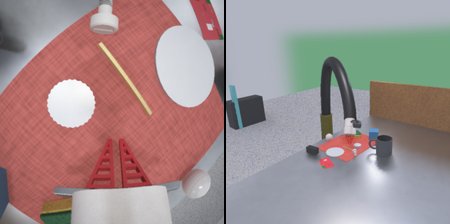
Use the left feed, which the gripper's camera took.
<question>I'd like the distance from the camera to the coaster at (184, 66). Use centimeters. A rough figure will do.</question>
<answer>13</answer>
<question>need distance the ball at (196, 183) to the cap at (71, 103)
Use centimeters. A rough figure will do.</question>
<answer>16</answer>
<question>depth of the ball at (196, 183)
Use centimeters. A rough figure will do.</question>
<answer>13</answer>
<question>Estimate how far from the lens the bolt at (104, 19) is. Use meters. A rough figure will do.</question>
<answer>0.09</answer>
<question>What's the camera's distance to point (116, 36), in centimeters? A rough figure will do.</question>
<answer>12</answer>
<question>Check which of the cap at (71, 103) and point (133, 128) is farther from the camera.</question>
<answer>point (133, 128)</answer>
